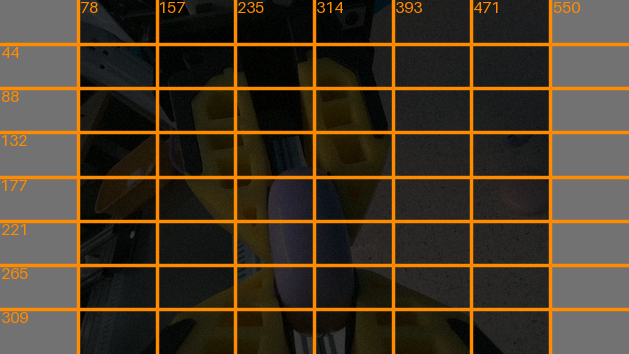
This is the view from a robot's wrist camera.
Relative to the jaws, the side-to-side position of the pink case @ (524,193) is 220 mm right.
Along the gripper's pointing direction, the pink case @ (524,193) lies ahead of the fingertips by 199 mm.
